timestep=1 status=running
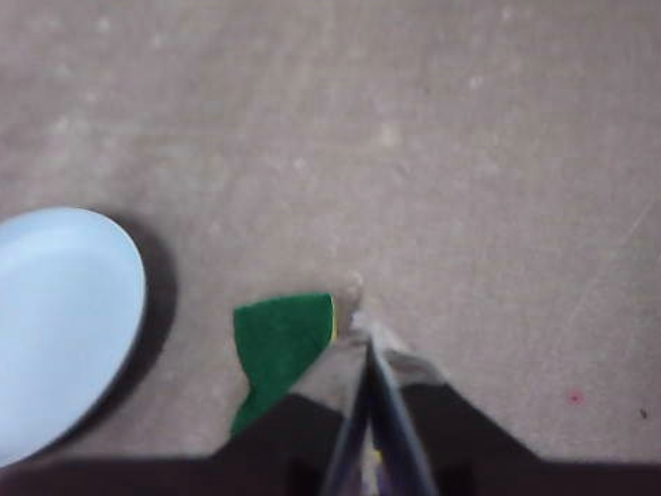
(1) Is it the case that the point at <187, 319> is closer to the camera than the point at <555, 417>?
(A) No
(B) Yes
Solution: A
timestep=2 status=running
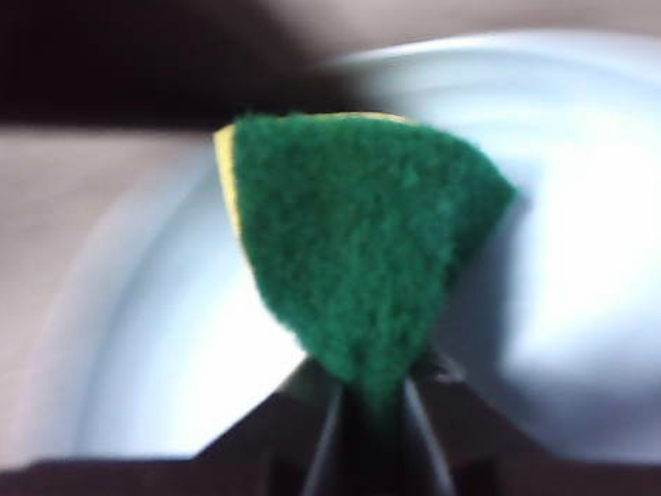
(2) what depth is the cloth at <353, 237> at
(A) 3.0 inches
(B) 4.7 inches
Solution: B
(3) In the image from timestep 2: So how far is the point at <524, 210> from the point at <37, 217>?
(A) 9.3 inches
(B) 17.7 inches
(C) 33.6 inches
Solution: A
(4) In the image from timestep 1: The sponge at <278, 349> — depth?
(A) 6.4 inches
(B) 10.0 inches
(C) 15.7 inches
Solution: C
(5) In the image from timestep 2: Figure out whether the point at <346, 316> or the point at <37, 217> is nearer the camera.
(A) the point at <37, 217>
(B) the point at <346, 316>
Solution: B
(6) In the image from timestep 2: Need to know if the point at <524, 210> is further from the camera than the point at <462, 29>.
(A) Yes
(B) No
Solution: B
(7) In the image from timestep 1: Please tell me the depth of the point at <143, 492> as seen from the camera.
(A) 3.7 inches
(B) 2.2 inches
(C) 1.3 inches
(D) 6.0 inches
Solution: B
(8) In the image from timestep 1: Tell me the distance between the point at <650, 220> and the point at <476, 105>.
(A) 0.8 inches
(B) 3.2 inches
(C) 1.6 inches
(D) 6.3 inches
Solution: D
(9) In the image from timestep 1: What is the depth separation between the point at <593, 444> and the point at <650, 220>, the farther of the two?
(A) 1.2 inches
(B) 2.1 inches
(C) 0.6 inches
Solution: B
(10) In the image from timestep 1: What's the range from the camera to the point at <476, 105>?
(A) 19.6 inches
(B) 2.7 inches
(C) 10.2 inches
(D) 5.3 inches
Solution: A
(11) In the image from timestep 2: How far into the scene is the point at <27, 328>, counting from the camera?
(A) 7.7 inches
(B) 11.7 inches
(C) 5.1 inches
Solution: B
